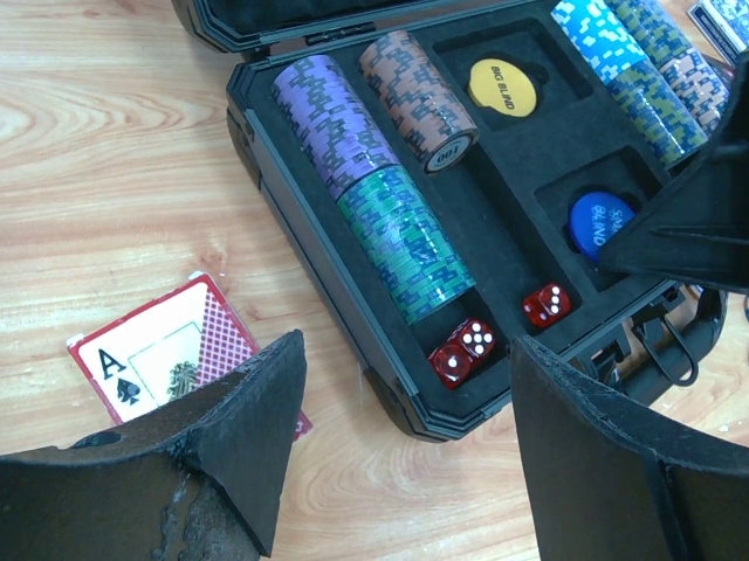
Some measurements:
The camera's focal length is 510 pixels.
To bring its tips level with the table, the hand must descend 12.3cm.
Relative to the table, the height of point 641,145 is 5.3cm.
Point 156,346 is 2.0cm above the table.
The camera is 26.2cm above the table.
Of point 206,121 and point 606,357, point 206,121 is lower.
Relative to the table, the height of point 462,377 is 4.6cm.
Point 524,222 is 4.8cm above the table.
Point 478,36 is 4.6cm above the table.
